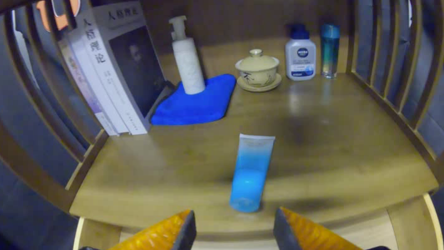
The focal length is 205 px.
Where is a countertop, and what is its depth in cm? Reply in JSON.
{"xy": [346, 155], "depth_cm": 24.4}
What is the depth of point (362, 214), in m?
0.18
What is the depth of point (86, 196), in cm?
24.1
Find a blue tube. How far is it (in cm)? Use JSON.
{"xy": [251, 173], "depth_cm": 21.4}
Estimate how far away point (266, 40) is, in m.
0.37
